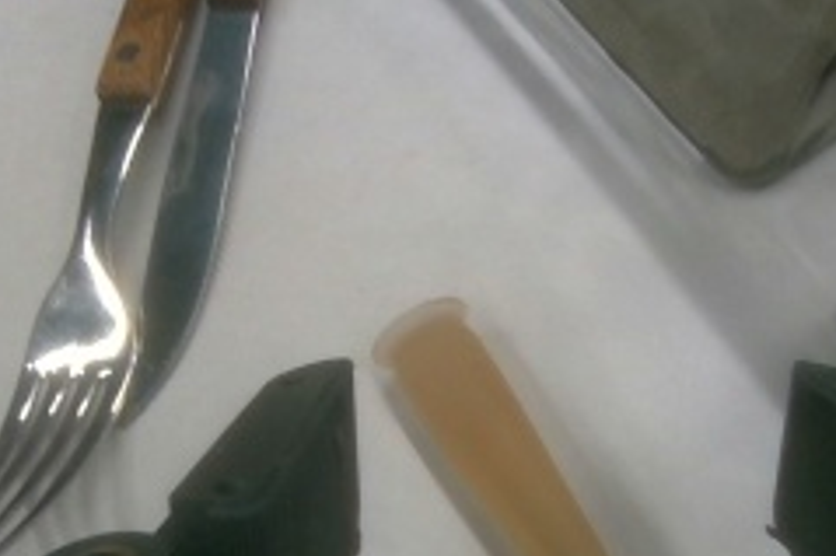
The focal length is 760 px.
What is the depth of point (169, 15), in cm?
18.1
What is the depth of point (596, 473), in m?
0.150
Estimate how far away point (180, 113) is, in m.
0.184
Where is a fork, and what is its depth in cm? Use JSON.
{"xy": [85, 344], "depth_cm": 15.9}
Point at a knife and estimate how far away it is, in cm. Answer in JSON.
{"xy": [194, 194], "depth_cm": 17.3}
